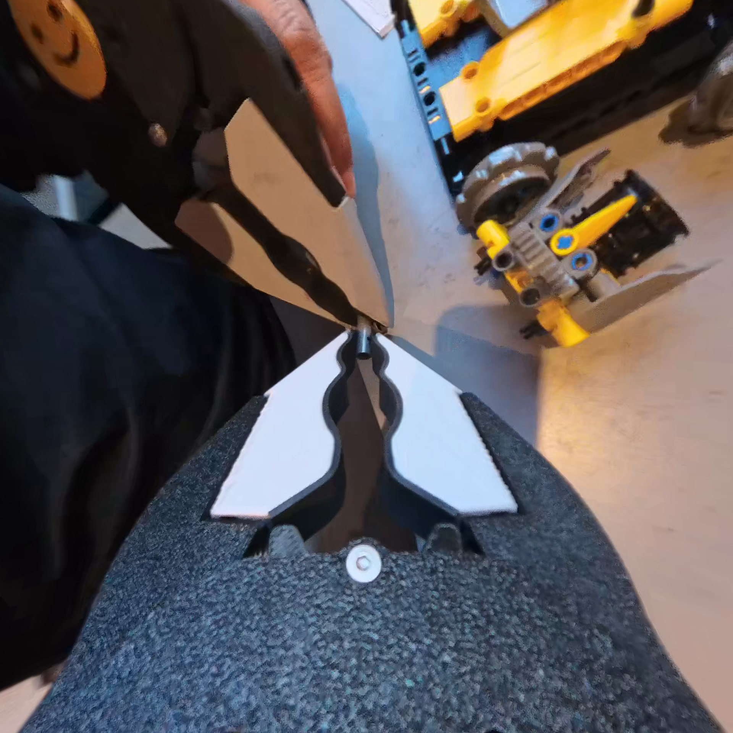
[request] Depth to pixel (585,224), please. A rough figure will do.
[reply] 9 centimetres
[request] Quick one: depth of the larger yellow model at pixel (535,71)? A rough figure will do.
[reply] 11 centimetres
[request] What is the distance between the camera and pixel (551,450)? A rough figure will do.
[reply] 13 centimetres
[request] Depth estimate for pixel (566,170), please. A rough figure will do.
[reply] 14 centimetres
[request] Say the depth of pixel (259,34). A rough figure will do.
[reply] 8 centimetres
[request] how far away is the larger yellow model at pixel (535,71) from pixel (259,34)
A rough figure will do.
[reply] 9 centimetres
